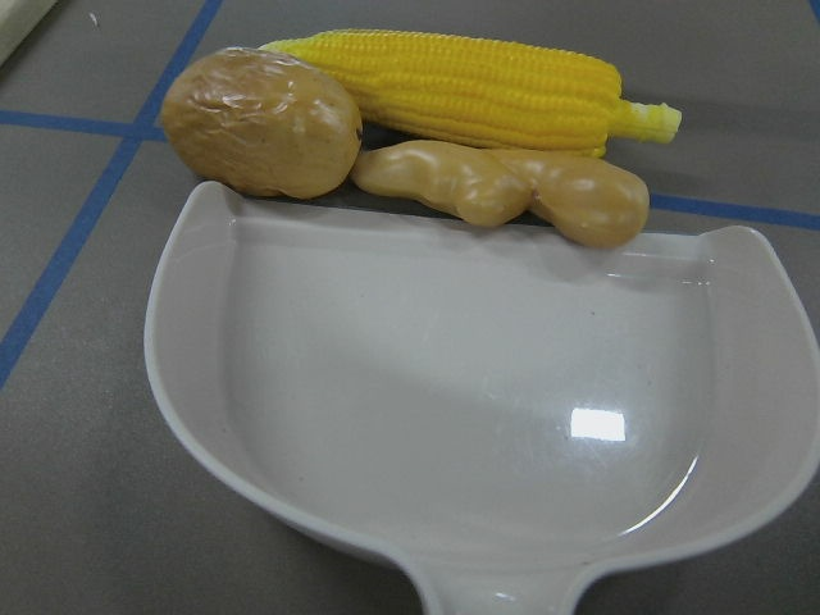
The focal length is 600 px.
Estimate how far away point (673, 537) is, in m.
0.194
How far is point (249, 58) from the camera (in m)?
0.257
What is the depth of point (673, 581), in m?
0.197
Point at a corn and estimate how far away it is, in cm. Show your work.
Position in the image: (479, 92)
Edge pixels: (331, 74), (679, 116)
Apparent size = √((679 - 331)² + (116 - 74)²) = 351 px
Real size ≈ 16.5 cm
Distance from the camera = focal length × real size / apparent size = 600 × 16.5 / 351 = 28.2 cm
